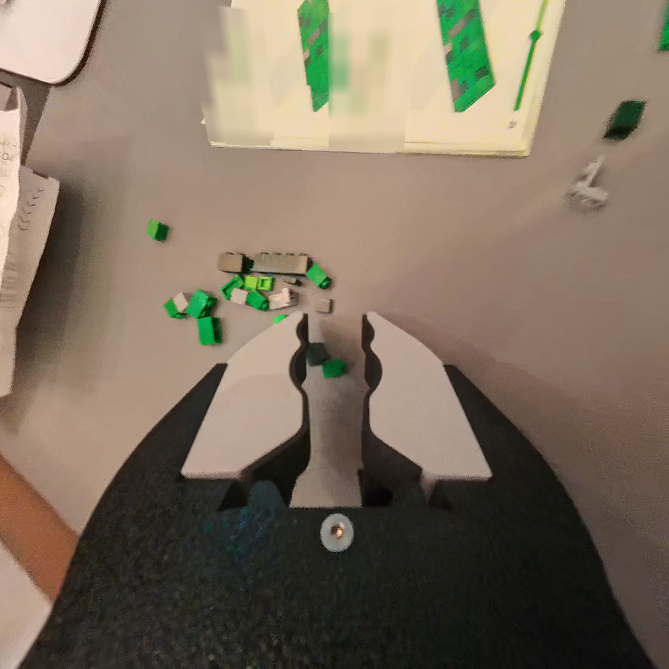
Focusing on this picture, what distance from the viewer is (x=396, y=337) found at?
109 millimetres

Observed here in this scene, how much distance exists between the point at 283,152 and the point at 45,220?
0.168 meters

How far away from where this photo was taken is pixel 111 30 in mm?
206

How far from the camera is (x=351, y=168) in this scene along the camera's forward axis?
15.3 centimetres

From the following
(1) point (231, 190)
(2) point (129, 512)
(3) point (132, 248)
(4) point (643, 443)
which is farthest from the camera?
(3) point (132, 248)

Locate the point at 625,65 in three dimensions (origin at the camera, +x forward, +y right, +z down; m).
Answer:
(0.120, 0.123, -0.113)

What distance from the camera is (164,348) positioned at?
186mm

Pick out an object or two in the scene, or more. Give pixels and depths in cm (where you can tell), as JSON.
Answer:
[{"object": "grey table", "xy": [471, 271], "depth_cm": 13.5}, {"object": "long grey brick", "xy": [279, 262], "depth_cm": 15.4}, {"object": "dark green brick", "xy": [316, 354], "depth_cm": 14.6}, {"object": "open instruction booklet", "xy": [416, 89]}, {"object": "single green brick", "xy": [158, 230], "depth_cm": 18.0}, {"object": "bright green brick", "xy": [334, 368], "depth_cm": 14.5}]

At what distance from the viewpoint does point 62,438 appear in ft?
0.691

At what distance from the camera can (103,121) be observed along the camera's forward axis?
206 mm

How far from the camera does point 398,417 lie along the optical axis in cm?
7.6

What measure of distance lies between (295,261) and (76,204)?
0.627ft

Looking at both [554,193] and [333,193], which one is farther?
[333,193]

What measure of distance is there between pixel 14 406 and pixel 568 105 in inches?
15.98

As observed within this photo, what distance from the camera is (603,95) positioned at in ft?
0.400

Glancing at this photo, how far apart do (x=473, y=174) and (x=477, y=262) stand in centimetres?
4.3

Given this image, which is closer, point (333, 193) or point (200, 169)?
point (333, 193)

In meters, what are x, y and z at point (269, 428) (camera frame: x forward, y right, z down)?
(0.072, -0.017, 0.024)
